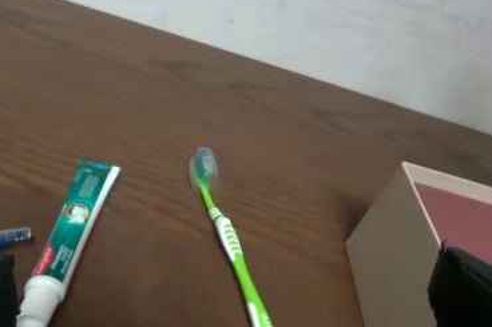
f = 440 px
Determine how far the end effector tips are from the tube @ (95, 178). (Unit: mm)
247
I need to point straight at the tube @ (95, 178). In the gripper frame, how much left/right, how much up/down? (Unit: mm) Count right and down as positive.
-90, 110
